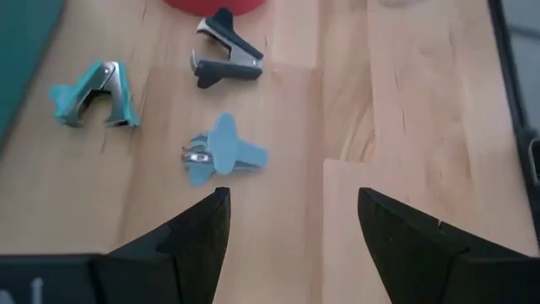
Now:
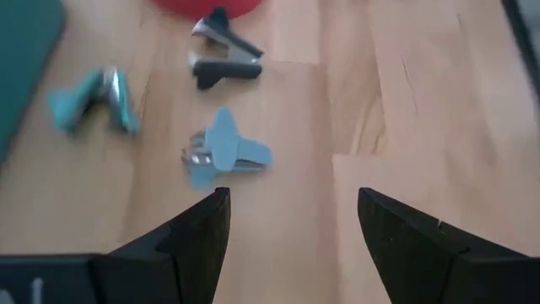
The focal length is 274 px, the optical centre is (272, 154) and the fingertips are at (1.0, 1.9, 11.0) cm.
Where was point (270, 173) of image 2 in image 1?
[264, 174]
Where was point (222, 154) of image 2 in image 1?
[223, 157]
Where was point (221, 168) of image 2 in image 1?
[221, 171]
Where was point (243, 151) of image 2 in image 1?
[242, 154]
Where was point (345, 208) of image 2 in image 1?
[332, 209]
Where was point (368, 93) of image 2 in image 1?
[361, 99]
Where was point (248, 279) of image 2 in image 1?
[240, 273]
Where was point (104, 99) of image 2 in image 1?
[104, 92]
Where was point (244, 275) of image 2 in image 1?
[236, 270]
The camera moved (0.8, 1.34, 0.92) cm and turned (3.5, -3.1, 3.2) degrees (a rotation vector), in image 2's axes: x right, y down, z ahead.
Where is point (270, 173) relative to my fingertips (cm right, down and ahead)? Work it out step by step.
Match in image 1: (264, 174)
Lens distortion: small
Without the rotation = (264, 174) rotated by (-3.5, 3.1, -3.2) degrees = (280, 191)
Shift in y = 191 − 173 = 18 px
Pixels from centre = 191 − 154 = 37 px
Depth = (focal length × move down − pixels from centre × move ahead) / shift = (274 × 1.34 − 37 × 0.92) / 18 = (367.16 − 34.04) / 18 = 333.12 / 18 = 18.5 cm
Right of the camera = (x − centre x) × depth / focal length = (270 − 272) × 18.5 / 274 = -0.1 cm
Down from the camera = (y − centre y) × depth / focal length = (173 − 154) × 18.5 / 274 = 1.3 cm
From the fingertips = (right, down, depth) − fingertips = (-0.1, 1.3, 18.5) − (1.0, 1.9, 11.0) = (-1.1, -0.6, 7.5) cm
Between the fingers? no
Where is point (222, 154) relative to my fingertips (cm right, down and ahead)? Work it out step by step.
Match in image 1: (223, 157)
Lens distortion: small
Without the rotation = (223, 157) rotated by (-3.5, 3.1, -3.2) degrees = (239, 176)
Shift in y = 176 − 154 = 22 px
Pixels from centre = 176 − 154 = 22 px
Depth = (focal length × move down − pixels from centre × move ahead) / shift = (274 × 1.34 − 22 × 0.92) / 22 = (367.16 − 20.24) / 22 = 346.92 / 22 = 15.8 cm
Right of the camera = (x − centre x) × depth / focal length = (222 − 272) × 15.8 / 274 = -2.9 cm
Down from the camera = (y − centre y) × depth / focal length = (154 − 154) × 15.8 / 274 = 0.0 cm
From the fingertips = (right, down, depth) − fingertips = (-2.9, 0.0, 15.8) − (1.0, 1.9, 11.0) = (-3.9, -1.9, 4.8) cm
Between the fingers? no
